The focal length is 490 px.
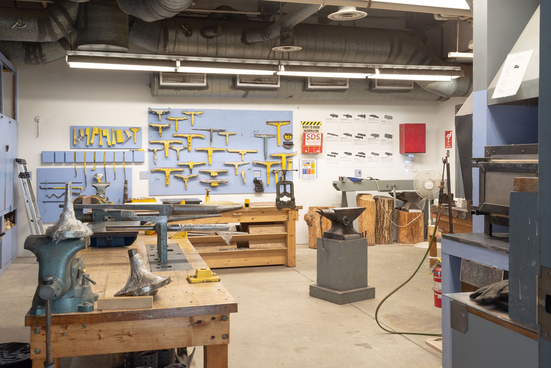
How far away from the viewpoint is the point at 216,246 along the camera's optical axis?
603 centimetres

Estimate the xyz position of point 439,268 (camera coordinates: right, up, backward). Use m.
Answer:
(1.24, -0.63, -3.66)

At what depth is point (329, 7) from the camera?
7234 mm

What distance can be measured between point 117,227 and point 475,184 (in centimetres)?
231

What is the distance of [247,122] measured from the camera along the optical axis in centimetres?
754

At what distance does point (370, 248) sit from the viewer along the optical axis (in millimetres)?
7582

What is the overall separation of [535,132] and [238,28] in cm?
405

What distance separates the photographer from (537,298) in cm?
127

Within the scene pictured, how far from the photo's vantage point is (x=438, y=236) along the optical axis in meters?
5.82

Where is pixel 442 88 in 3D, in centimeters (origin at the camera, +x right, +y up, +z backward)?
(250, 143, -725)

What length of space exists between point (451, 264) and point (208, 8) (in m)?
5.45

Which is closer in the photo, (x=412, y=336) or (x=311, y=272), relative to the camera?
(x=412, y=336)

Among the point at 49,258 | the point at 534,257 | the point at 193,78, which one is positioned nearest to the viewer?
the point at 534,257

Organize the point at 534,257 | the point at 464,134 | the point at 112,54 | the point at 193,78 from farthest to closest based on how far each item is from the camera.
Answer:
the point at 193,78 → the point at 112,54 → the point at 464,134 → the point at 534,257

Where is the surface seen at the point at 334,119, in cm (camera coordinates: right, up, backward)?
(97, 106, -796)

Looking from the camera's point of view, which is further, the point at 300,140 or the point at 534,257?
the point at 300,140

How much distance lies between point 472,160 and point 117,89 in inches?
223

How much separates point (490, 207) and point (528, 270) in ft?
3.85

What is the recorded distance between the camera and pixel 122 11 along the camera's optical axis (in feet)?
17.4

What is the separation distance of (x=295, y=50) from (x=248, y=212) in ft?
6.81

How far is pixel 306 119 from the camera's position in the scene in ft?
25.7

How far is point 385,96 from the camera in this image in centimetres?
785

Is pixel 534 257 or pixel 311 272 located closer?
pixel 534 257
